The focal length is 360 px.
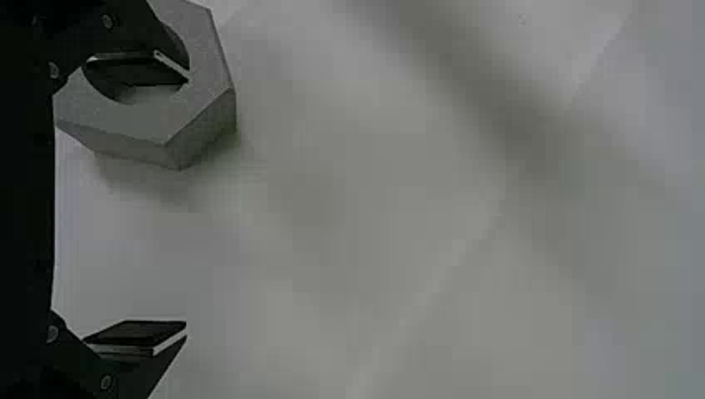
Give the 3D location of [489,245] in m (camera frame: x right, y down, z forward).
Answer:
(0.112, 0.035, 0.296)

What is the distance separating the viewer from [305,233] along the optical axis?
0.252m

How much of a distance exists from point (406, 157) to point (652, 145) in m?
0.285

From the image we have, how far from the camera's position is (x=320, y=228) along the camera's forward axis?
0.839 feet

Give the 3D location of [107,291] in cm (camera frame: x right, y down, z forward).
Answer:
(-14.9, 5.4, 21.4)

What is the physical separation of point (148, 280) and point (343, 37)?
8.65 inches

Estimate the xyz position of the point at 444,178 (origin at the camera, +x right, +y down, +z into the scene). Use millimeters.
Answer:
(73, -20, 290)

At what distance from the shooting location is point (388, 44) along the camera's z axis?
0.288 metres

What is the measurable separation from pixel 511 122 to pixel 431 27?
0.353 ft

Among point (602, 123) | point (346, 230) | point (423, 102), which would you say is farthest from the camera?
point (602, 123)

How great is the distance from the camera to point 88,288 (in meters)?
0.211

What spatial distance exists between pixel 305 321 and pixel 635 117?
38.6 cm

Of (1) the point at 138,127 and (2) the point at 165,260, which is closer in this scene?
(1) the point at 138,127

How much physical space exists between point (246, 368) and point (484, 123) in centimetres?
26.4

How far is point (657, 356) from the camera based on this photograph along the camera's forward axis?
0.335 meters

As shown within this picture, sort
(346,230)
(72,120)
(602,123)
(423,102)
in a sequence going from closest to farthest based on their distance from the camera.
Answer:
(72,120) < (346,230) < (423,102) < (602,123)

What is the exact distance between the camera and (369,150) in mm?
274

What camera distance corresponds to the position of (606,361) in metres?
0.317

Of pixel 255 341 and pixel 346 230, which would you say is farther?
pixel 346 230

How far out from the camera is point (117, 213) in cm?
22.0

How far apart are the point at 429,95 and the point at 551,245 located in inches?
6.69

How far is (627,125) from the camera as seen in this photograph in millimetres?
362

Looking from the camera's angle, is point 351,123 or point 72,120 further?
point 351,123
